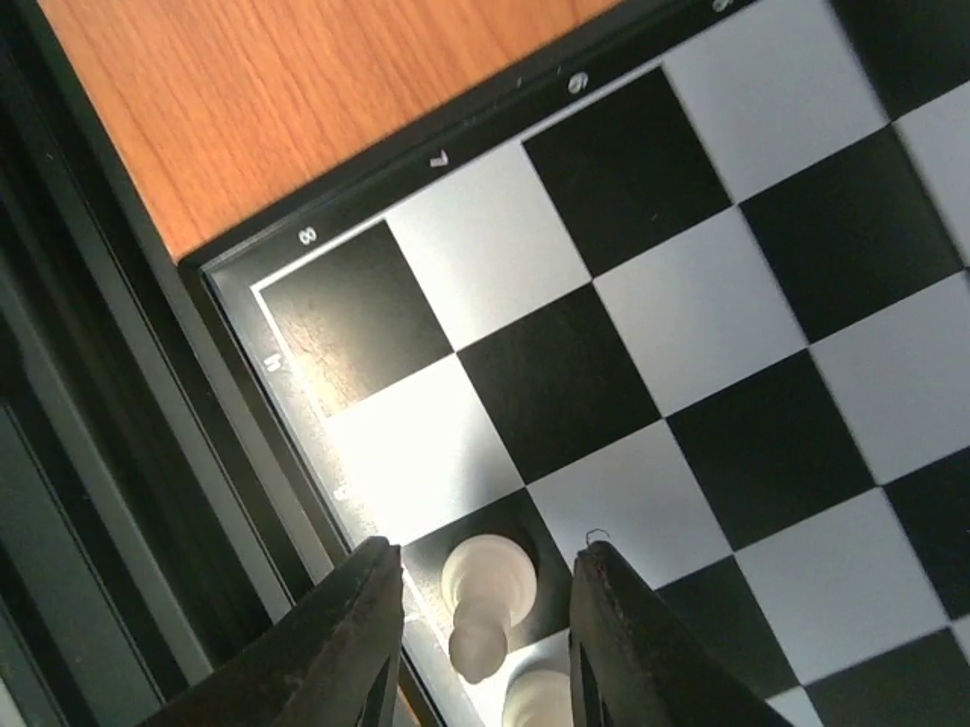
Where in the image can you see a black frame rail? <91, 455>
